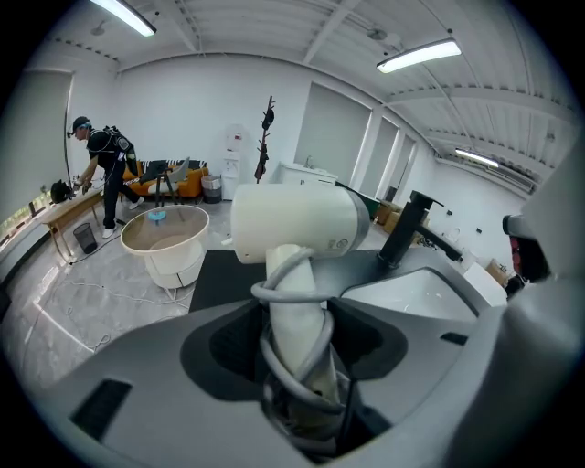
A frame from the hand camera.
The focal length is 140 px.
Depth-wise, which is further back, the point at (376,169) or the point at (345,143)? -> The point at (376,169)
distance from the point at (357,162) to the point at (393,123)? -> 1.5 m
How much is the distance from the point at (365,171) to the point at (238,152)? -> 2.8 m
depth from camera for the point at (238,152) -> 1.9 m
The point at (363,154) is less than 1 m from camera, true? Answer yes or no. -> No
How far back from the lens is the point at (365,171)? -> 2.9 m
Range to the point at (357,162)? -> 2.8 m
